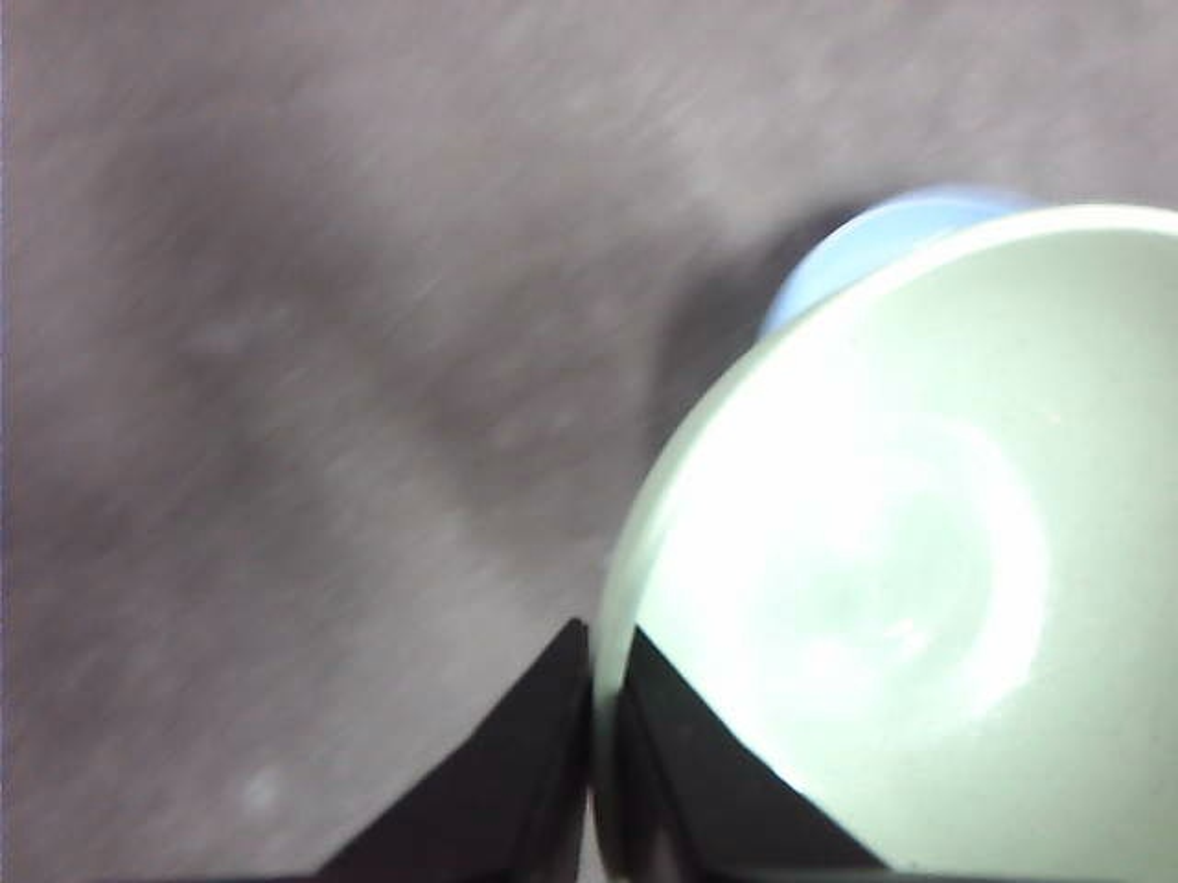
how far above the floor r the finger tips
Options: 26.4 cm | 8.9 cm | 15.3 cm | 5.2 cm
15.3 cm
